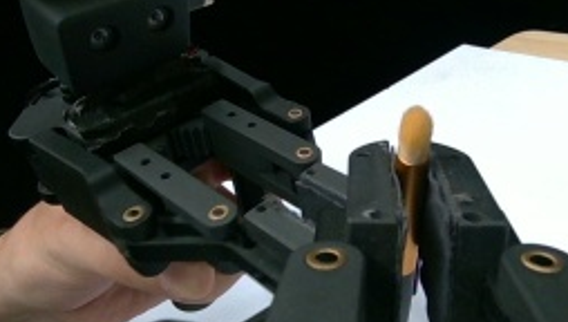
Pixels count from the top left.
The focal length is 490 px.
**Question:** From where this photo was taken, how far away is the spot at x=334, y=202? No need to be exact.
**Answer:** 14 cm

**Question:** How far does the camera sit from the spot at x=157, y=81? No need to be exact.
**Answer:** 17 cm

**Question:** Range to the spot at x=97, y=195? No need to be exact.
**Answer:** 15 cm

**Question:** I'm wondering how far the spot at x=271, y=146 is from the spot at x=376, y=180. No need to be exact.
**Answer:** 7 cm

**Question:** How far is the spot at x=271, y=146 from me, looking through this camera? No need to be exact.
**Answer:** 16 cm

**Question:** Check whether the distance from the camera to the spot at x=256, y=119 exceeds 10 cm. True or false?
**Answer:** True

